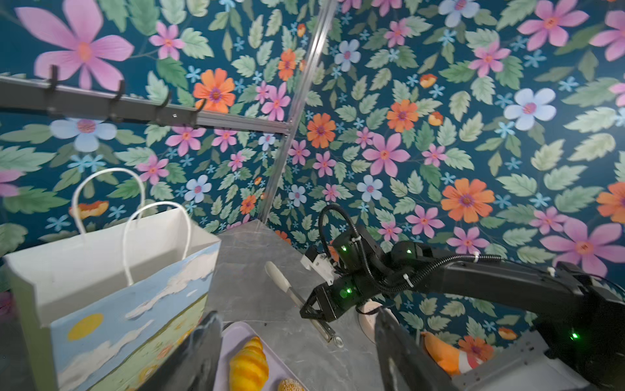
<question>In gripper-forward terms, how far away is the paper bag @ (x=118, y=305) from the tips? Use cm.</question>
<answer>12.0</answer>
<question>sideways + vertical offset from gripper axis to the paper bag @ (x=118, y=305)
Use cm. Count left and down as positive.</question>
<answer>(21.4, 13.6)</answer>
